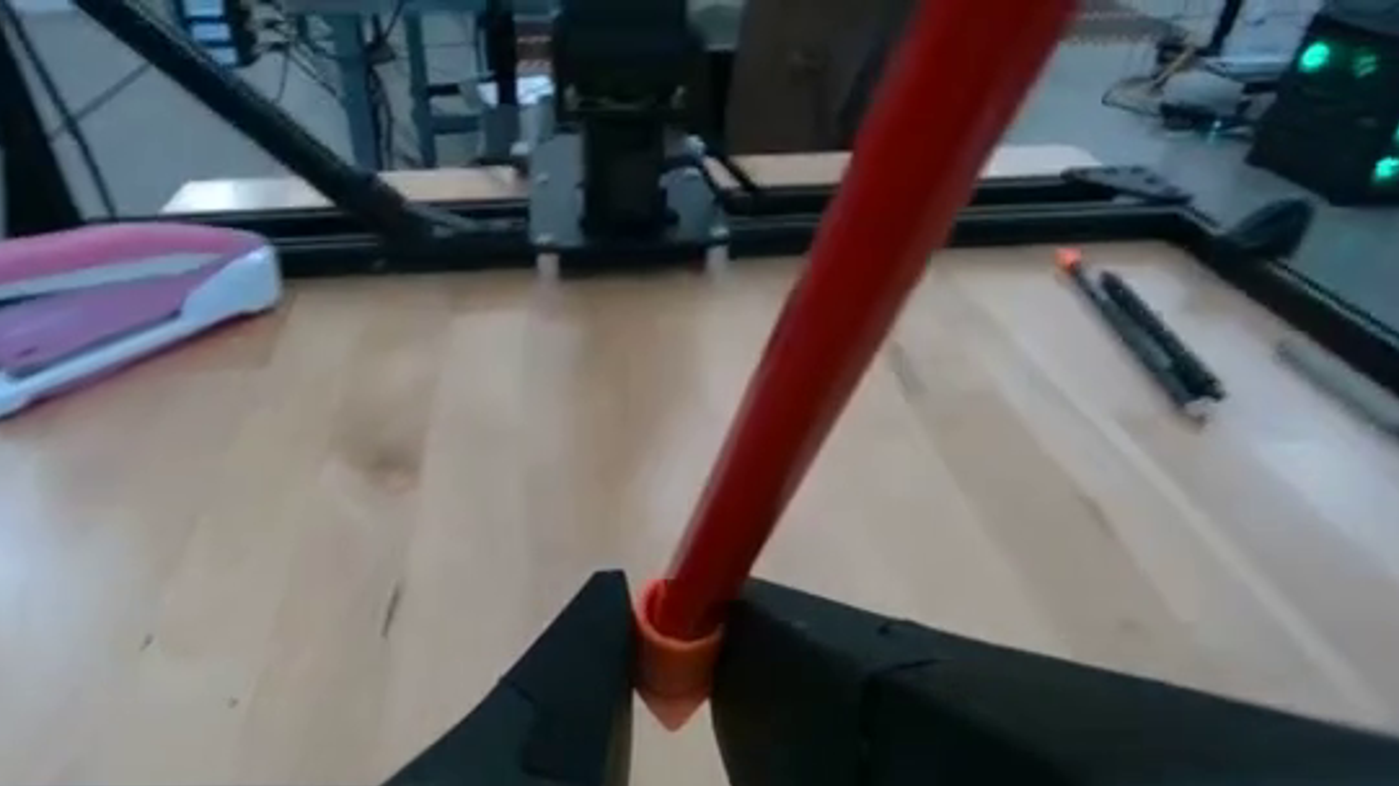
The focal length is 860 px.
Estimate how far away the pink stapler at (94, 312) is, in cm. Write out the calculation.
Actual size: about 7.4 cm
Edge pixels: (79, 228), (106, 373)
Size in the image = sqrt((106 - 79)^2 + (373 - 228)^2) = 147 px
Depth = focal length * actual size / size in the image = 860 * 7.4 / 147 = 43.3 cm
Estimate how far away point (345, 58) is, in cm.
164.3
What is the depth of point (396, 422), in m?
0.41
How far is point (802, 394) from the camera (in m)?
0.07
